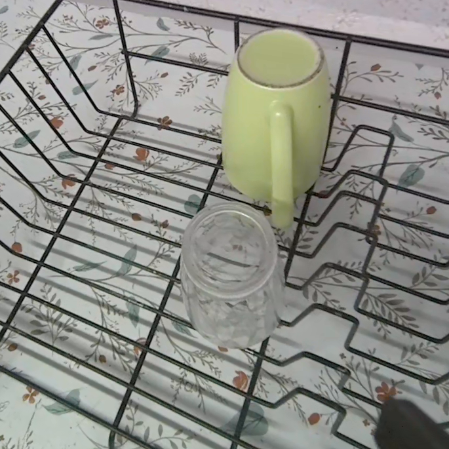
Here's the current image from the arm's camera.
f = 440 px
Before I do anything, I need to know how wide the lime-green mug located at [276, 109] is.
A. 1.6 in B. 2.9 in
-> B. 2.9 in
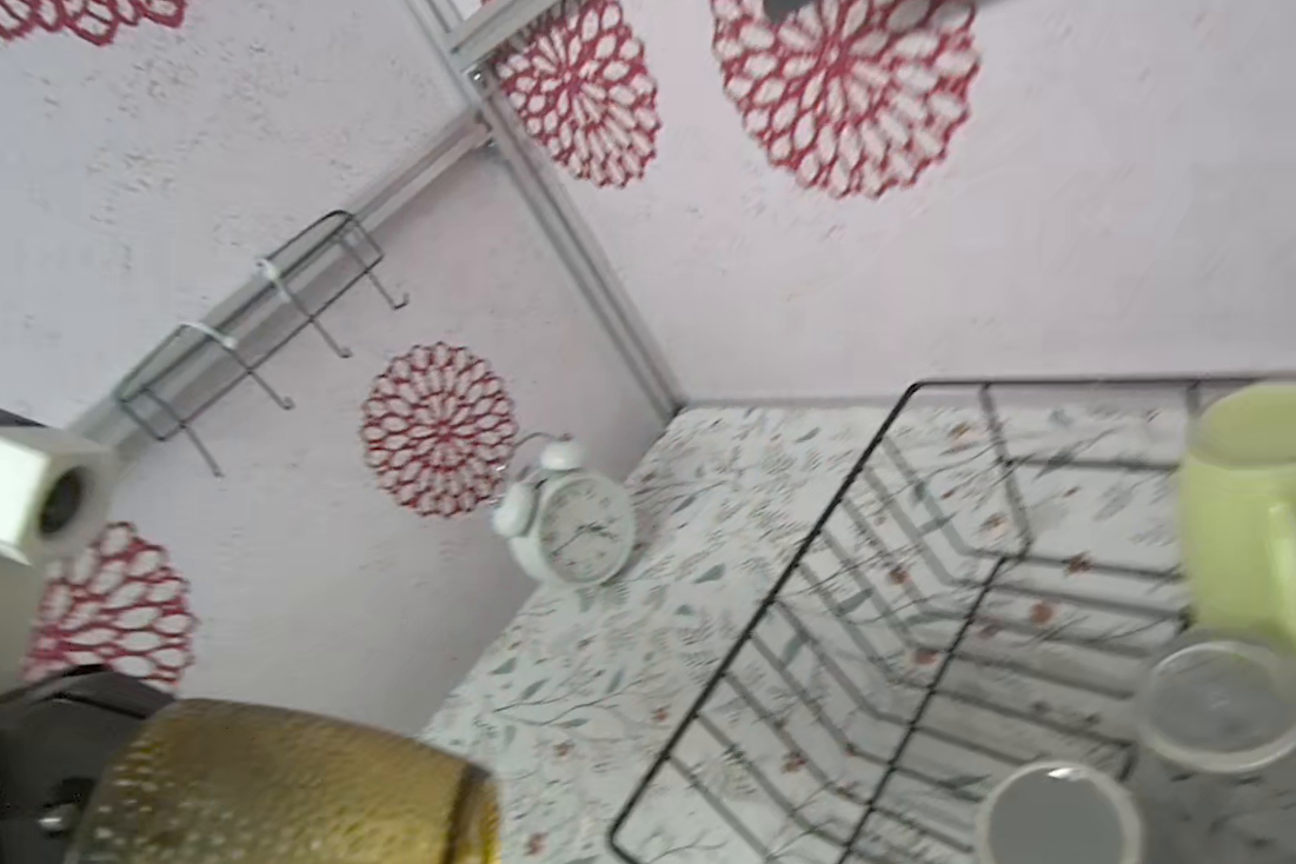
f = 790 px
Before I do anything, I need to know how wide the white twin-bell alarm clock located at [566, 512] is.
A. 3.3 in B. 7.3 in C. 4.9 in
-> C. 4.9 in
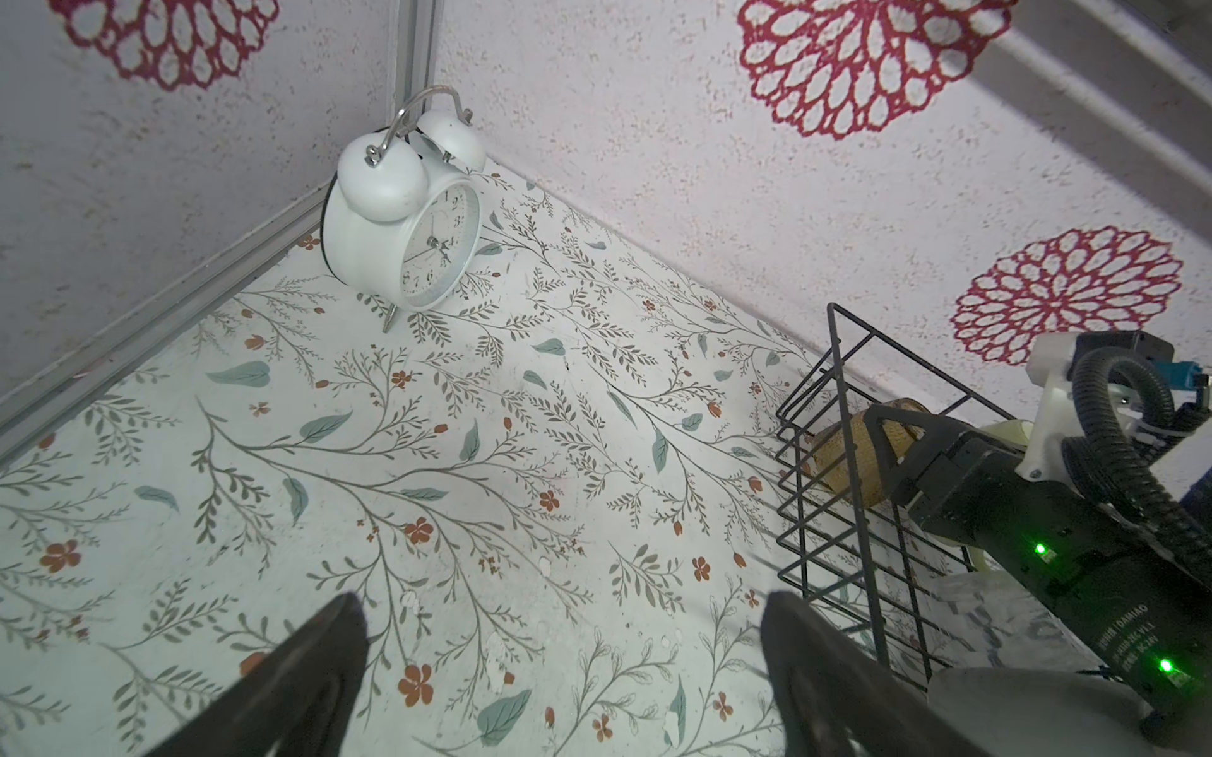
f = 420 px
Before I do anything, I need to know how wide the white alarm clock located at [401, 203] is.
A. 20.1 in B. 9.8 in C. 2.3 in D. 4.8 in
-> D. 4.8 in
